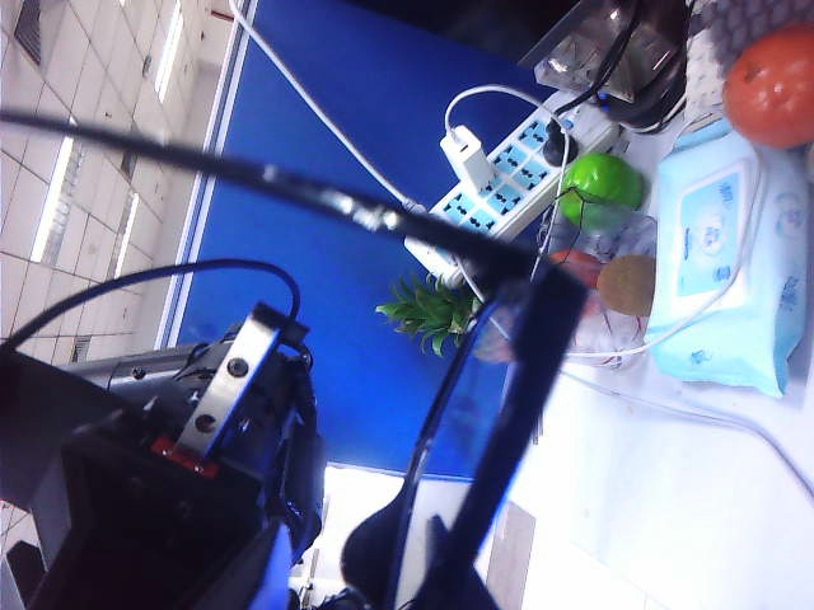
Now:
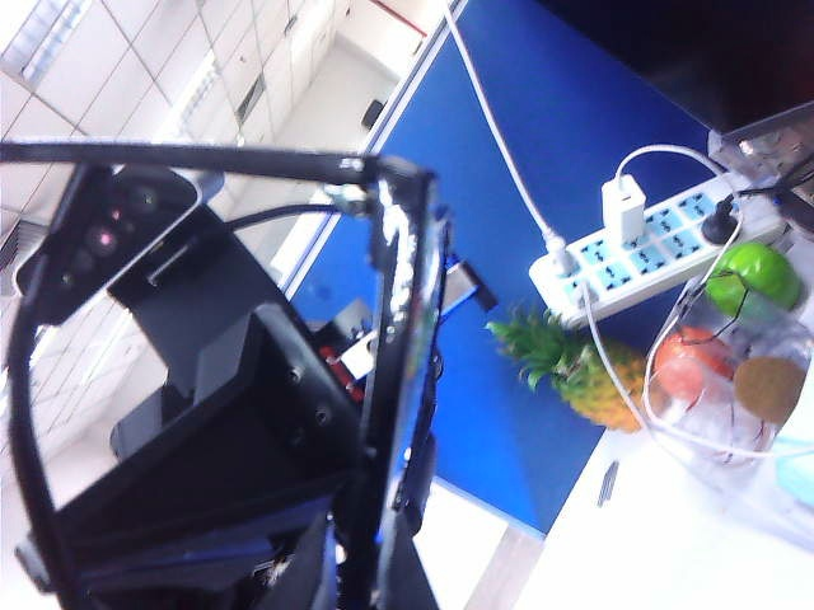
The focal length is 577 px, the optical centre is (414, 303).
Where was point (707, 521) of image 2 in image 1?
[620, 425]
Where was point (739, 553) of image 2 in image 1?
[651, 446]
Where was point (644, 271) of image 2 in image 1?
[504, 211]
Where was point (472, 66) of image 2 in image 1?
[280, 62]
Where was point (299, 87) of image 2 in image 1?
[177, 125]
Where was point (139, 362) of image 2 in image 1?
hidden
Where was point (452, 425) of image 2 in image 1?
[377, 414]
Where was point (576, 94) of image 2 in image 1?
[394, 61]
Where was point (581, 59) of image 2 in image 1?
[388, 25]
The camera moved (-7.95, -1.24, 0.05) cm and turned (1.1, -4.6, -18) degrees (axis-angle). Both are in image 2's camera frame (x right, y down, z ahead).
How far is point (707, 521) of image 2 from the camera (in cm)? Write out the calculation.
Match in image 1: (620, 425)
Lens distortion: small
Corrected for the turn = (620, 425) rotated by (-1.1, 4.6, 18) degrees = (622, 507)
Shift in x = 622 - 707 = -85 px
Pixels from centre = 622 - 414 = 208 px
Depth = (focal length * move right - pixels from centre * move ahead) / shift = (577 * (-7.95) - 208 * 0.05) / (-85) = (-4587.15 - 10.4) / (-85) = -4597.55 / (-85) = 54.1 cm
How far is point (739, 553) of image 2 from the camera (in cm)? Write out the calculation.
Match in image 1: (651, 446)
Lens distortion: small
Corrected for the turn = (651, 446) rotated by (-1.1, 4.6, 18) degrees = (647, 539)
Shift in x = 647 - 739 = -92 px
Pixels from centre = 647 - 414 = 233 px
Depth = (focal length * move right - pixels from centre * move ahead) / shift = (577 * (-7.95) - 233 * 0.05) / (-92) = (-4587.15 - 11.65) / (-92) = -4598.8 / (-92) = 50.0 cm
